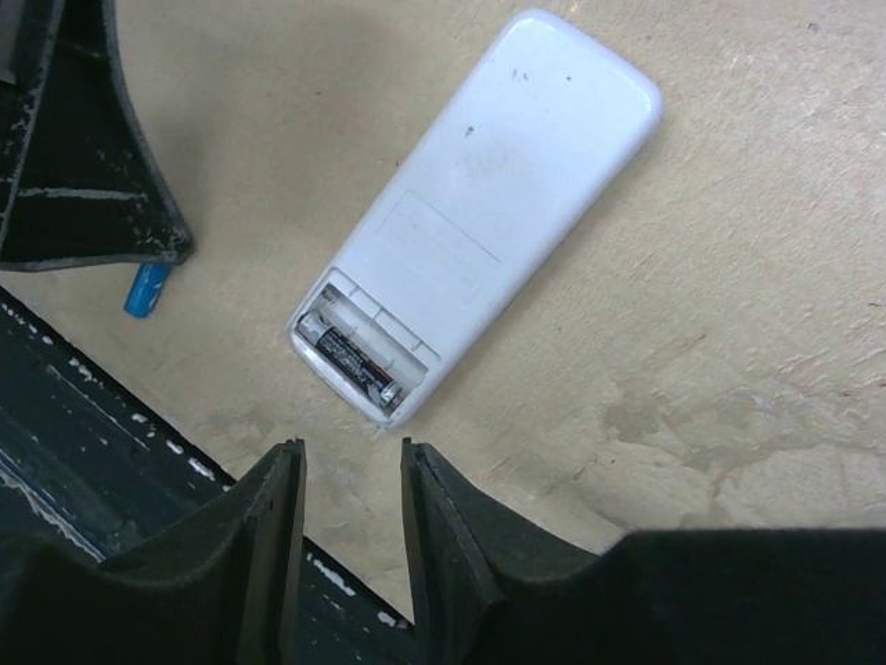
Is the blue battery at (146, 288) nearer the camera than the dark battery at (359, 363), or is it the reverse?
I'd say the dark battery.
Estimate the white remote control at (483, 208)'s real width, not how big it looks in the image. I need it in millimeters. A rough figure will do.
53mm, roughly.
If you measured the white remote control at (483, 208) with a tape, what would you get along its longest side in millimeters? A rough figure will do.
It's about 132mm long.
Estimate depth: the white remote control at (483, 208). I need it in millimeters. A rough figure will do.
Around 182mm.
